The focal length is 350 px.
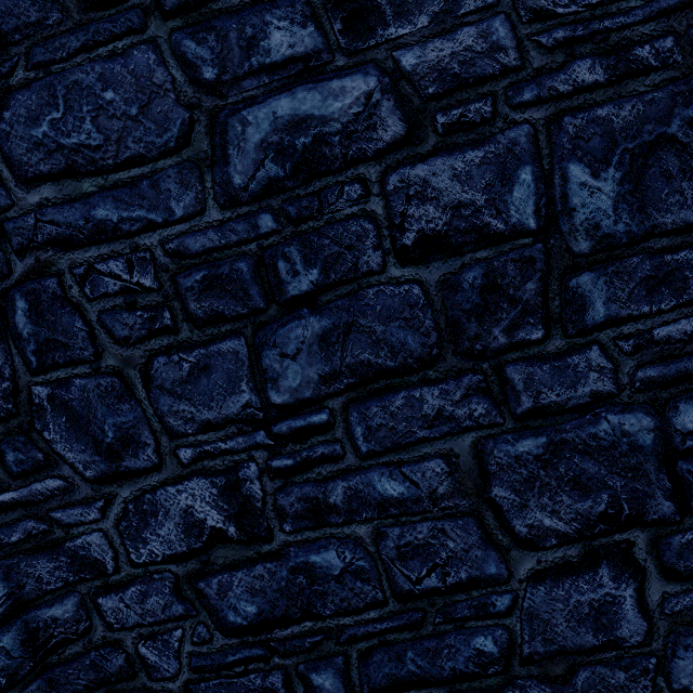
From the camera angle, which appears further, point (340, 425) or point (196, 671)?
point (196, 671)

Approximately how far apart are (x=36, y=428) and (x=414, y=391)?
2.58 meters

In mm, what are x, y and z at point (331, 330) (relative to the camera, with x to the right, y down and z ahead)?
(-91, -98, 2156)

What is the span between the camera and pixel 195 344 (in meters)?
2.23

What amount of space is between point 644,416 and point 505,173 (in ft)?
5.49

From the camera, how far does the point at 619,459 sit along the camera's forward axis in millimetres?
2139

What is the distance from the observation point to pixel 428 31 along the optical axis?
191 centimetres

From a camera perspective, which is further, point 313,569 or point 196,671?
point 196,671

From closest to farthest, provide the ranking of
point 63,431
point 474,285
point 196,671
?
point 474,285
point 63,431
point 196,671

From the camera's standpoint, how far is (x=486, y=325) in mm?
2090

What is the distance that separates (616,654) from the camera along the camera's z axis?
2307 millimetres

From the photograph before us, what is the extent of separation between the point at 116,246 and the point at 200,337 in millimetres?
770

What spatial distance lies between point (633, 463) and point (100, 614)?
381cm

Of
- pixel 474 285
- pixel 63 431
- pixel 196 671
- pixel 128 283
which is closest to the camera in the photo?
pixel 474 285

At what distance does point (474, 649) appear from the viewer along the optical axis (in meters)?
2.37

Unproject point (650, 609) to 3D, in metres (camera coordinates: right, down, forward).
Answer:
(1.97, 1.71, 2.25)

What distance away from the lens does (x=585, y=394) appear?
6.90 ft

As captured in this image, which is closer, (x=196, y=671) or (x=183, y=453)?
(x=183, y=453)

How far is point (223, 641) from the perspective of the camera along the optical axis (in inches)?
98.3

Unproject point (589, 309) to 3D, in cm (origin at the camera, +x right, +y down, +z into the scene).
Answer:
(143, -22, 204)

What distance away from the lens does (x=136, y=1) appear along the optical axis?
6.53ft

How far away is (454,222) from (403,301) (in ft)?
1.77

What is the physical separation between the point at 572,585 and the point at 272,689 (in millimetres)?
2236
